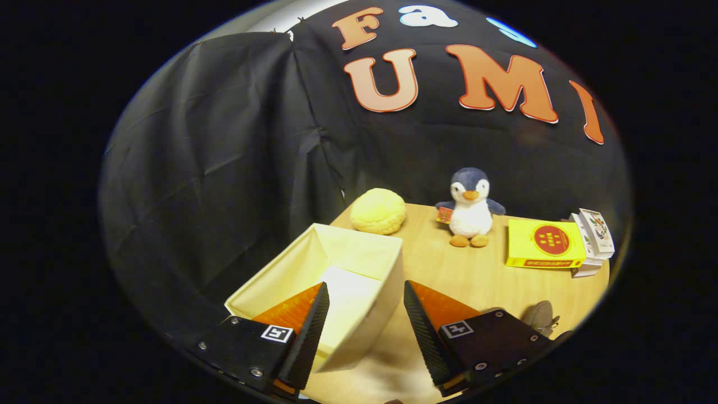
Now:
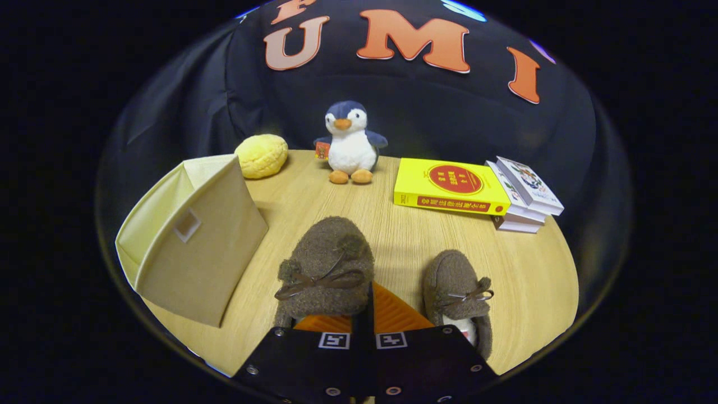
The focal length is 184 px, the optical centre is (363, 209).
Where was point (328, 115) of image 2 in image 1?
[456, 184]
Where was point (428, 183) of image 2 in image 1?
[533, 247]
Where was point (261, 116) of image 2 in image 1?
[356, 158]
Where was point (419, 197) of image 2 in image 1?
[527, 260]
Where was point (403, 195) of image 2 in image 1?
[515, 259]
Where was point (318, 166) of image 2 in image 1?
[434, 226]
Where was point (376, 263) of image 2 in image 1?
hidden
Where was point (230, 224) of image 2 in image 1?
[391, 298]
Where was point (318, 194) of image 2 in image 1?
[443, 257]
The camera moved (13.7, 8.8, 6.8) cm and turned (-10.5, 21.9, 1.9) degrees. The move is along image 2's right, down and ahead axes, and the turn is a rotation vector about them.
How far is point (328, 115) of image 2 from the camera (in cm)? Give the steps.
Match in image 1: (456, 184)
Lens distortion: too large to triangulate
Depth by eye: about 36.2 cm
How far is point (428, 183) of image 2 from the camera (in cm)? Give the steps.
Match in image 1: (533, 247)
Lens distortion: too large to triangulate
Depth by eye: about 38.0 cm
